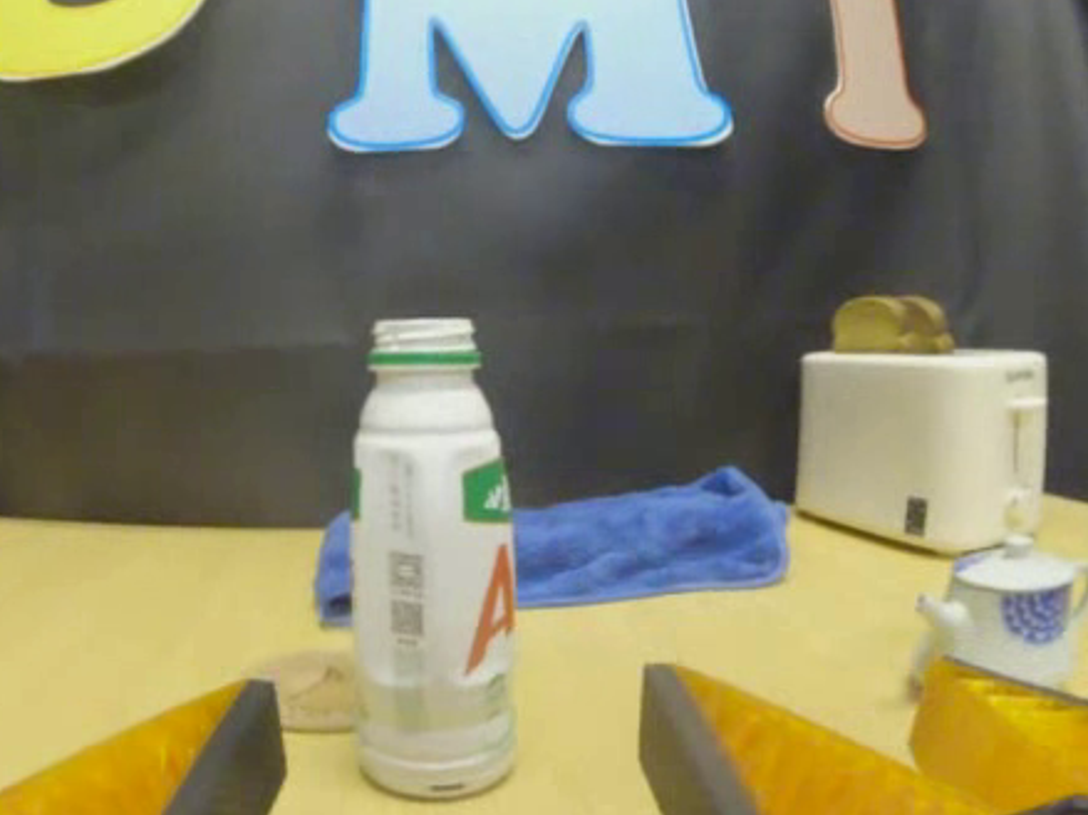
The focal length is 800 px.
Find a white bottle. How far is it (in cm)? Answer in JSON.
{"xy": [432, 511], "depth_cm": 27.1}
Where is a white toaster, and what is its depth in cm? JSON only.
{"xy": [918, 474], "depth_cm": 56.5}
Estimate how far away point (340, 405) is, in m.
0.72
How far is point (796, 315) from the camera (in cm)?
77.0
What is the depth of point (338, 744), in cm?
33.5
